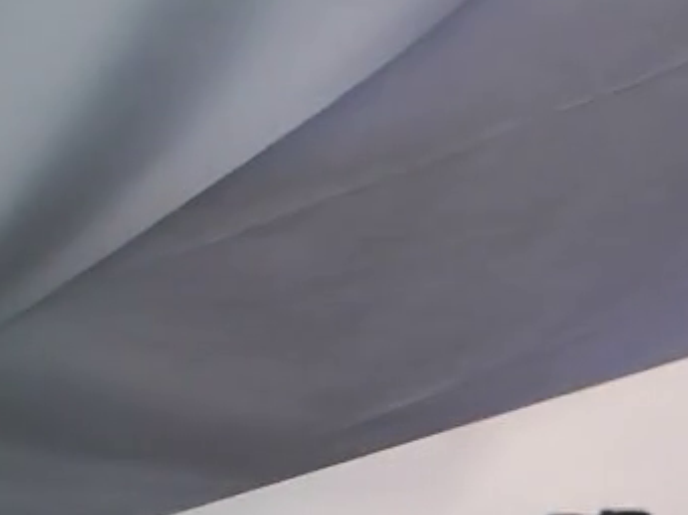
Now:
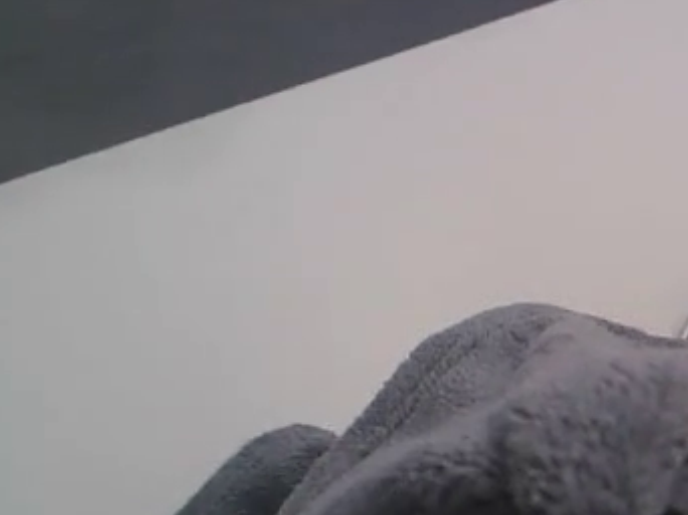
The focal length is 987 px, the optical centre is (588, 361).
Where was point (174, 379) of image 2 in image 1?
out of view
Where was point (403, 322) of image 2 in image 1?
out of view
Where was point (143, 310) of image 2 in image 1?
out of view
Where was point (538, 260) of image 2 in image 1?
out of view
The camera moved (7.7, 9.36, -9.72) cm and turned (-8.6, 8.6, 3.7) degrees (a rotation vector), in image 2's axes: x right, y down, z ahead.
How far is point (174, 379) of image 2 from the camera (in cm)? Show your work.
Match in image 1: out of view, so can't triangulate
Depth by eye ~ 45.1 cm
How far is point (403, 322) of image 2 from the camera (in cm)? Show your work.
Match in image 1: out of view, so can't triangulate
Depth by eye ~ 45.8 cm
